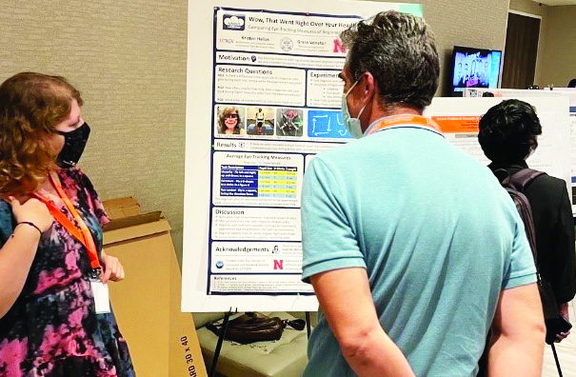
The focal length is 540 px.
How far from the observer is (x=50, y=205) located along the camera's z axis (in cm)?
128

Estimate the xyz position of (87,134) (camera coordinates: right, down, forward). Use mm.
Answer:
(-515, -138, 1386)

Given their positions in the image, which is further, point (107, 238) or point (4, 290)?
point (107, 238)

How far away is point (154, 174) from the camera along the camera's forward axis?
8.80 ft

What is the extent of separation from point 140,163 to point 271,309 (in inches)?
43.8

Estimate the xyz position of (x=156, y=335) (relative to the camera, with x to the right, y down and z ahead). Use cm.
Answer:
(-57, 64, 233)

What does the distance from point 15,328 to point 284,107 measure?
1059 millimetres

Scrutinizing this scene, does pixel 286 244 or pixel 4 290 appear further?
pixel 286 244

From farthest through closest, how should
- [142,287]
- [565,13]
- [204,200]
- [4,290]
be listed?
[565,13]
[142,287]
[204,200]
[4,290]

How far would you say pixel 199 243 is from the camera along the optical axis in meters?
1.83

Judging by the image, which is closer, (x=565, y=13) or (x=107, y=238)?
(x=107, y=238)

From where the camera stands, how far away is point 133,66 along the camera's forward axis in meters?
2.50

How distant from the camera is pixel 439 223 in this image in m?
0.86

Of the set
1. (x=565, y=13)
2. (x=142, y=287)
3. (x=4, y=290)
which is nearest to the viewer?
(x=4, y=290)

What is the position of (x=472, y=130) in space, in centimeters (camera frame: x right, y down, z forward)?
(86, -27, 251)

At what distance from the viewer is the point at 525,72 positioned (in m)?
9.15

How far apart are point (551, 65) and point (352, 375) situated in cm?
999

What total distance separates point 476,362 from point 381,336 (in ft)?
0.74

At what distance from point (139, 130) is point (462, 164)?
1944 mm

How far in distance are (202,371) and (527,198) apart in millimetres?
1593

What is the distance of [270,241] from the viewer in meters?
1.87

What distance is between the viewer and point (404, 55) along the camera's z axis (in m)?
0.93

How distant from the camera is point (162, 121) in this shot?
266 centimetres
